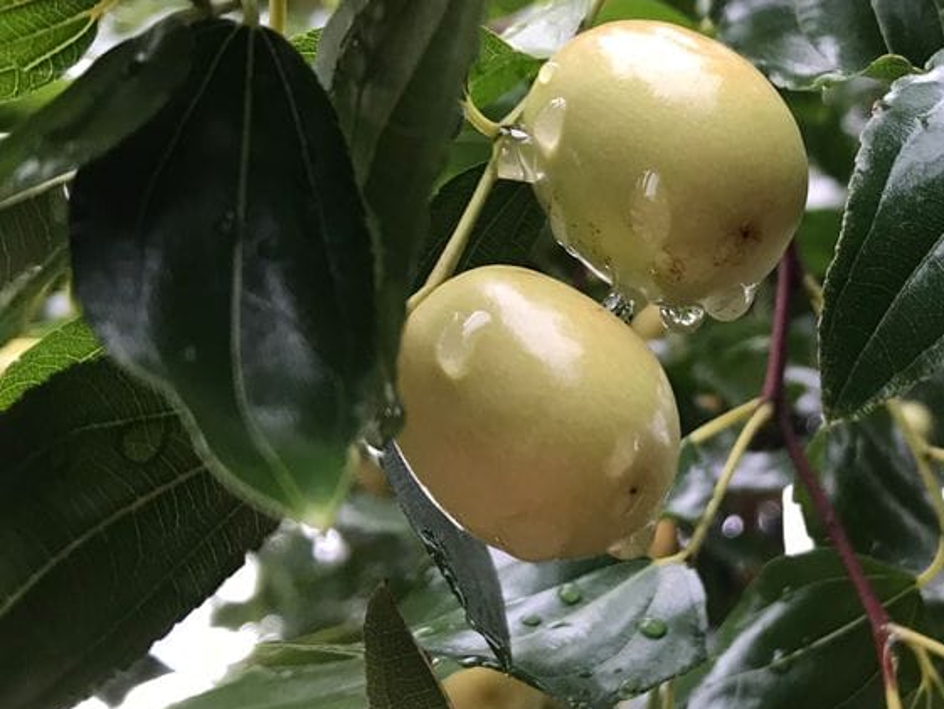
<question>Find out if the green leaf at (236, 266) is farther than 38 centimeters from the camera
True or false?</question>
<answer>false</answer>
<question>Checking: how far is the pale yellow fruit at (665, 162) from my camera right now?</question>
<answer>around 24.0 centimeters</answer>
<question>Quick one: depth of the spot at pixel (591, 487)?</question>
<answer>around 24.0 centimeters</answer>
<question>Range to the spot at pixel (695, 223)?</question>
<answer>around 24.2 centimeters</answer>
